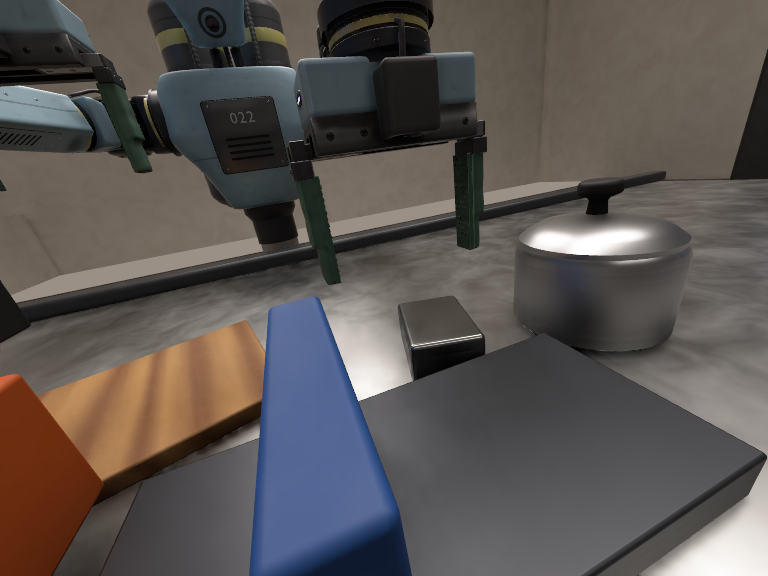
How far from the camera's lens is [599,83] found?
6.604 meters

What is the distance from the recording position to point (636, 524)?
0.101m

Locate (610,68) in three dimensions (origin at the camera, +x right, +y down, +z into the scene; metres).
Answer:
(5.003, -4.849, 6.332)

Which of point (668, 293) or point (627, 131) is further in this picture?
point (627, 131)

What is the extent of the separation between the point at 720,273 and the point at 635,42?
8811mm

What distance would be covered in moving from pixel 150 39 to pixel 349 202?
449.6 cm

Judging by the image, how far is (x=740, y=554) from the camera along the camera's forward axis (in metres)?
0.108

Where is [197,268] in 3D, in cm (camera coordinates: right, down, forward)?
(-36.2, -3.8, 55.7)

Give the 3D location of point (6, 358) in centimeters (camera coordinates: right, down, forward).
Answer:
(-48.6, 9.1, 36.9)

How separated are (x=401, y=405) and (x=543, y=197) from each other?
2.586ft

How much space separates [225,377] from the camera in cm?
23.8

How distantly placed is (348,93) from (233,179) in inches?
22.86

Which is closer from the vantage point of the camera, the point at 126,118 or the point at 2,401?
the point at 2,401

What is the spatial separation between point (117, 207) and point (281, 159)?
23.739 feet

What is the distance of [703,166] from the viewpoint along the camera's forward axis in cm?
535.3

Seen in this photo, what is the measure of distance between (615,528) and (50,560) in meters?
0.211

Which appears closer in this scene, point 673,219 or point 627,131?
point 673,219

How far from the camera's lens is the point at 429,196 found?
25.502ft

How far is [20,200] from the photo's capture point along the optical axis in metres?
5.189

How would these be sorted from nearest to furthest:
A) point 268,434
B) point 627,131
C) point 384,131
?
point 268,434 < point 384,131 < point 627,131

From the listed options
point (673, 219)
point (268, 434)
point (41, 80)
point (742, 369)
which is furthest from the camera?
point (673, 219)

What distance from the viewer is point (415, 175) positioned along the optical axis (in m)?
7.463

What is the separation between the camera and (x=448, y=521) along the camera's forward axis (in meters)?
0.109
